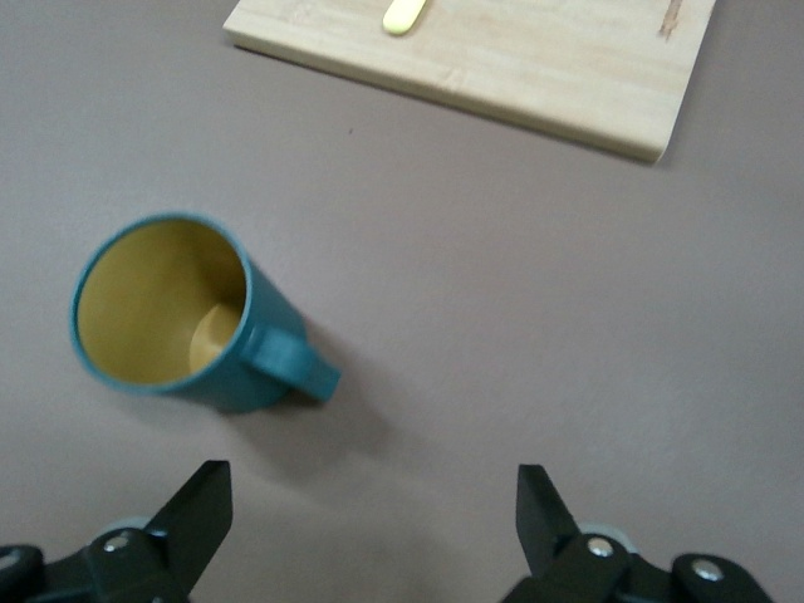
Using the camera's axis convention (x forward, y left, z up), give the vector in millimeters that goes from the gripper's fingertips to the teal cup. -> (109, 118, 58)
What translation, in millimeters, carries the fingertip point onto the handle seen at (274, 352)? Express it along the camera axes: x forward, y left, z up. -> (44, 46, 43)
